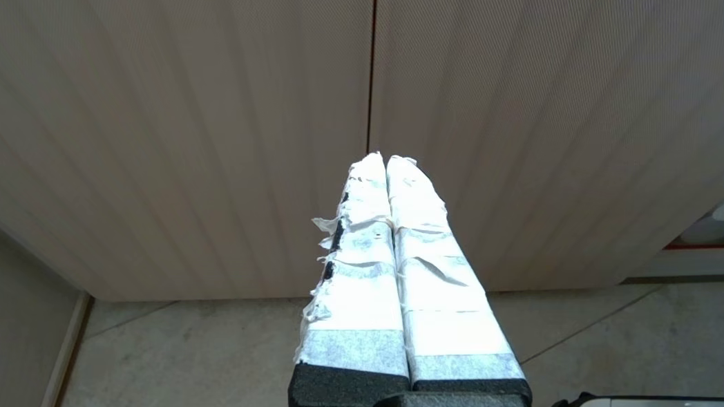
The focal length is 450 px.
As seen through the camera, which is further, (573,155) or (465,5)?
(573,155)

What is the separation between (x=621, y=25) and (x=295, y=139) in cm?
26.5

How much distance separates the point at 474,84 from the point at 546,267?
40.5cm

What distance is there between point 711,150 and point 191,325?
735 millimetres

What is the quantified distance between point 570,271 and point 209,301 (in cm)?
58.3

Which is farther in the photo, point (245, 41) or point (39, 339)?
point (39, 339)

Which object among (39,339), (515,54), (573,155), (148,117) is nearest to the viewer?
(515,54)

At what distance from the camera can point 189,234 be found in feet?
1.75

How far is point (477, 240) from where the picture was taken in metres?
0.58

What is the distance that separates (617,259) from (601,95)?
1.196 ft

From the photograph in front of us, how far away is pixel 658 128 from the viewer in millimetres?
418

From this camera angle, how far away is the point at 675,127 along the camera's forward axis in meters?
0.42

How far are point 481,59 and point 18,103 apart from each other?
0.37 m

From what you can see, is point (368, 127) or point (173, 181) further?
point (173, 181)

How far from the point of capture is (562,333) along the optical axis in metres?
0.75

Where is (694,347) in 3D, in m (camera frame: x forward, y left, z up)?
(0.741, -0.539, -0.233)

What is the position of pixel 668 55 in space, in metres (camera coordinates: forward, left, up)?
(0.345, -0.232, 0.112)

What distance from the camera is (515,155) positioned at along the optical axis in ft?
1.43

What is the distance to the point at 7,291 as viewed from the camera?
1.886ft

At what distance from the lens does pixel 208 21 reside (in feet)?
0.97

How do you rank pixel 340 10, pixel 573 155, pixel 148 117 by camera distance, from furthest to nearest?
pixel 573 155, pixel 148 117, pixel 340 10

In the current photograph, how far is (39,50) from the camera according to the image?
0.31 m

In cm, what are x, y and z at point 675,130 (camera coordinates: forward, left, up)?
(42.1, -29.0, 6.7)
